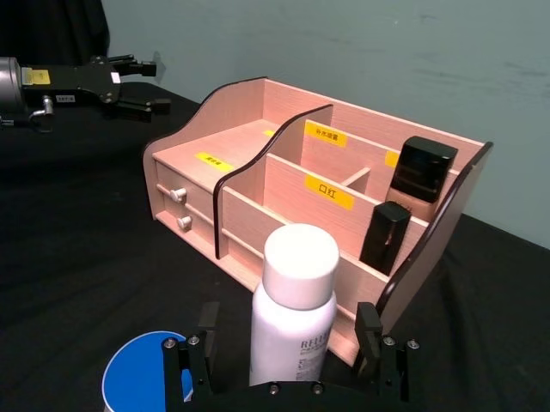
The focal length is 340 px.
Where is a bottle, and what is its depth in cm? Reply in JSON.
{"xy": [295, 298], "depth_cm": 15.2}
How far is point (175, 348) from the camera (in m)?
0.131
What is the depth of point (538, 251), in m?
0.386
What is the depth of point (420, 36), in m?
0.416
